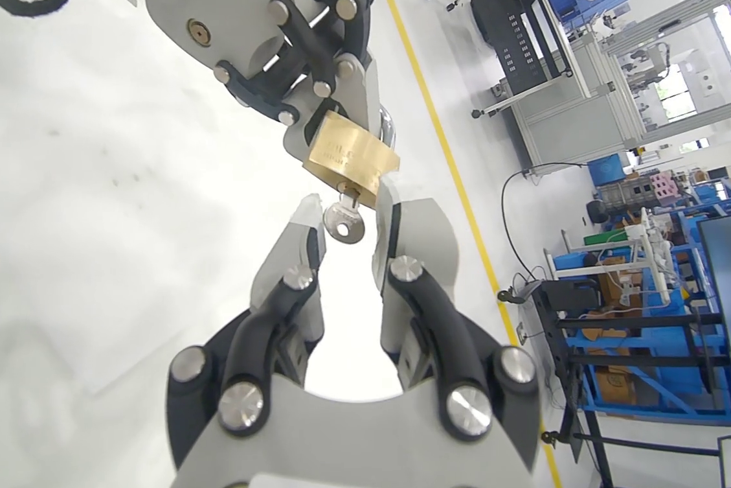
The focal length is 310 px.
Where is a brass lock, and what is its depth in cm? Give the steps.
Location: (348, 158)
Opposite edges: (333, 188), (368, 131)
Size in pixels = √((368 - 333)² + (188 - 131)²) = 67 px
Physical size ≈ 3.3 cm
Depth = focal length × physical size / size in pixels = 310 × 3.3 / 67 = 15.3 cm
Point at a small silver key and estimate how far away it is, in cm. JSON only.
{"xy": [342, 218], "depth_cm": 12.6}
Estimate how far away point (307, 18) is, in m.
0.12
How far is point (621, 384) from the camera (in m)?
2.06
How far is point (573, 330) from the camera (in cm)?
226.0
